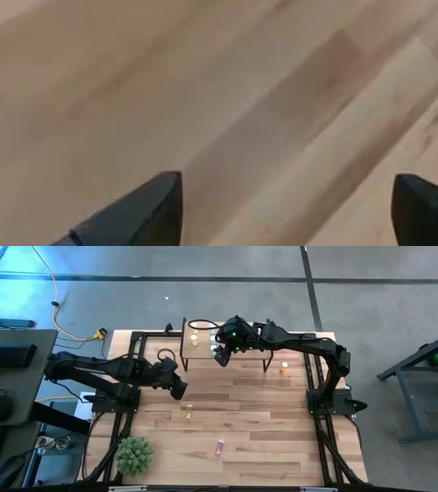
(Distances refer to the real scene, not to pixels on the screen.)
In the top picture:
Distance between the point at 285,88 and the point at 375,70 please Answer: 7.4 centimeters
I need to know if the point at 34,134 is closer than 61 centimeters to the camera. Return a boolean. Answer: True
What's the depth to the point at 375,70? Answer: 35.4 centimeters
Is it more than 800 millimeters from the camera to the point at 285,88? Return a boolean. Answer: False
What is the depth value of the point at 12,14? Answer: 30.2 centimeters
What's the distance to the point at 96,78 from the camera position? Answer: 30.6 centimeters
